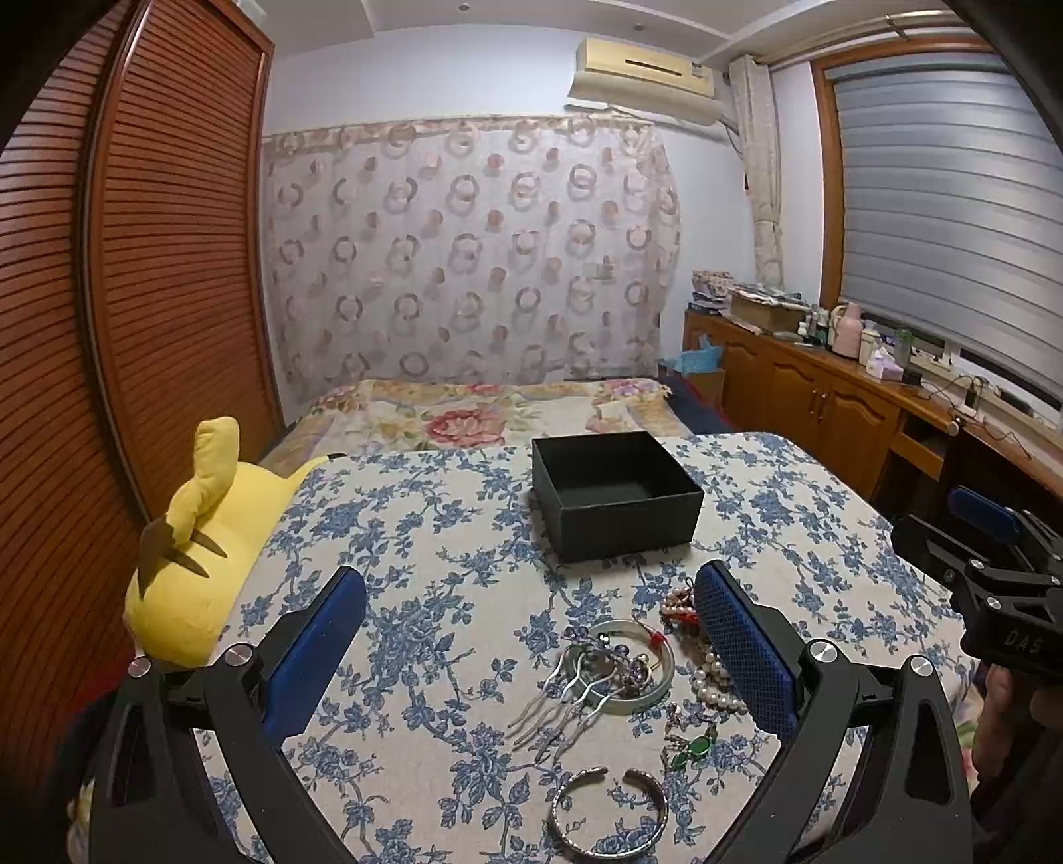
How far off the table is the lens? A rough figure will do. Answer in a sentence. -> The lens's height over the table is 24 centimetres.
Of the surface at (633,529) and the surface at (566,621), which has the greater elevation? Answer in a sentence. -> The one that's higher is the surface at (633,529).
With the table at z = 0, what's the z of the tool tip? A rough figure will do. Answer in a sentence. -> To bring its tips level with the table, the hand must descend 15 centimetres.
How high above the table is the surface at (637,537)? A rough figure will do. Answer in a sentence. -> Relative to the table, the height of the surface at (637,537) is 2 centimetres.
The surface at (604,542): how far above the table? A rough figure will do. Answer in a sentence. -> The surface at (604,542) is 2 centimetres above the table.
